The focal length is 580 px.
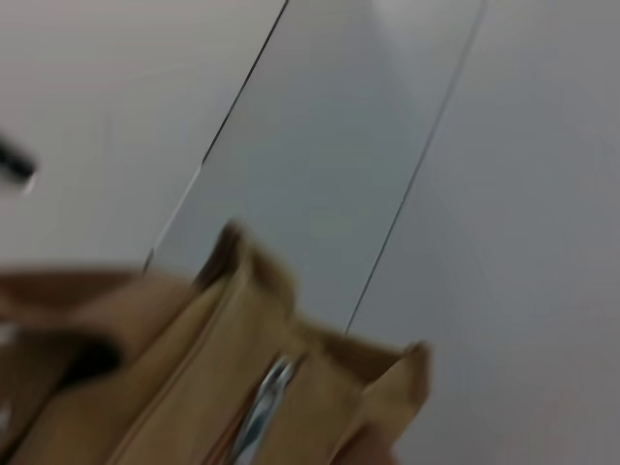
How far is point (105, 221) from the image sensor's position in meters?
0.868

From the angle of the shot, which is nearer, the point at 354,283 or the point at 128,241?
the point at 354,283

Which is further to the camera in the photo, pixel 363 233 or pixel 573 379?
pixel 363 233

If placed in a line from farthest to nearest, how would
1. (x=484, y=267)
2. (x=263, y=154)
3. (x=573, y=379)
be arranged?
(x=263, y=154), (x=484, y=267), (x=573, y=379)

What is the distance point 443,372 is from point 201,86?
1.988 feet

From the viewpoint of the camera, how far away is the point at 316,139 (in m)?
0.901

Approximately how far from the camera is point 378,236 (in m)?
0.768

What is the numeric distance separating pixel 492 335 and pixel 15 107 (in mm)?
648

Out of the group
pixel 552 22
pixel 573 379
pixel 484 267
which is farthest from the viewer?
pixel 552 22

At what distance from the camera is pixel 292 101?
0.965 meters

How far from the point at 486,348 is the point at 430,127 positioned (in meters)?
0.320

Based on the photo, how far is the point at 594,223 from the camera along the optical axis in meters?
0.653

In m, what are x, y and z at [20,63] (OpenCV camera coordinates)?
(-0.377, -0.218, 0.755)

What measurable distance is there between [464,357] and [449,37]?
1.576 ft

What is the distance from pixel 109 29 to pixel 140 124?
0.452 feet

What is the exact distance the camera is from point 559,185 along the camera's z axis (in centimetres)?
69.0

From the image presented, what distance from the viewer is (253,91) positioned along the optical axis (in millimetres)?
1024

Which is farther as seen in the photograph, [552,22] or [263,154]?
[263,154]

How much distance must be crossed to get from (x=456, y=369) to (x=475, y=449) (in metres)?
0.084

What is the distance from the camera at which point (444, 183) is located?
0.760 meters

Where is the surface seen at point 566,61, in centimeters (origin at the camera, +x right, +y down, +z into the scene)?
(32.0, -22.1, 75.9)

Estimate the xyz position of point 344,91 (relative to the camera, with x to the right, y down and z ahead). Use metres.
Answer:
(0.043, -0.223, 0.920)

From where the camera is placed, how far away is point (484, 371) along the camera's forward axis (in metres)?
0.635
